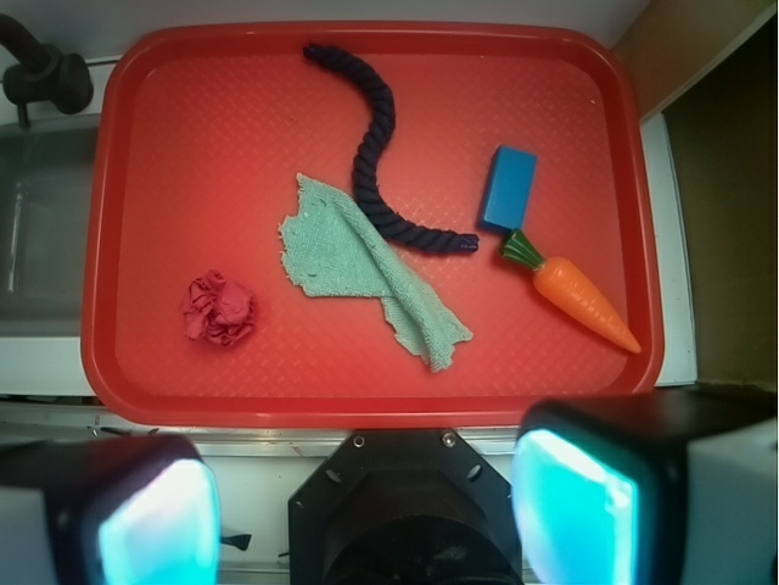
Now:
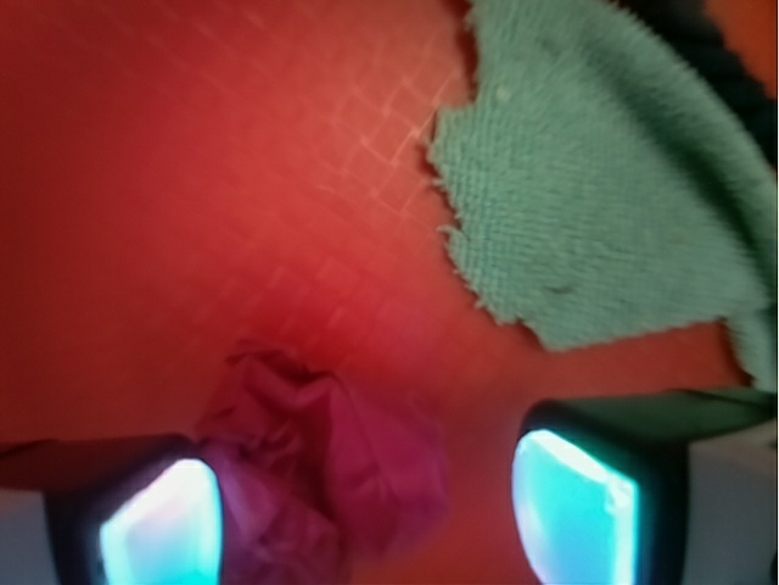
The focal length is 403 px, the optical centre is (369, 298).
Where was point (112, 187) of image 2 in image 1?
[185, 220]
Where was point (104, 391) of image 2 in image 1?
[161, 282]
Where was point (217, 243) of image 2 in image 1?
[211, 242]
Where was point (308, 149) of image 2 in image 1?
[245, 221]
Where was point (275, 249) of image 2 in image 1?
[228, 247]
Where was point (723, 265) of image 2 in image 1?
[373, 277]
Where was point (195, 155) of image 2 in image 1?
[212, 216]
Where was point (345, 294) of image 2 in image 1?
[246, 265]
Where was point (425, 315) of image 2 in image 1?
[270, 277]
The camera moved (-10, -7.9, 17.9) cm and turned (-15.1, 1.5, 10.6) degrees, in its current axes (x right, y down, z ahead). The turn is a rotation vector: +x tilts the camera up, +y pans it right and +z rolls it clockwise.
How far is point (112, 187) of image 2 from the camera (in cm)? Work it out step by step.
Match in image 1: (185, 220)
Lens distortion: too large to triangulate
Estimated depth: about 8.6 cm
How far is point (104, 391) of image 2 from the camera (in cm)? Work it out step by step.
Match in image 1: (161, 282)
Lens distortion: too large to triangulate
Estimated depth: about 9.3 cm
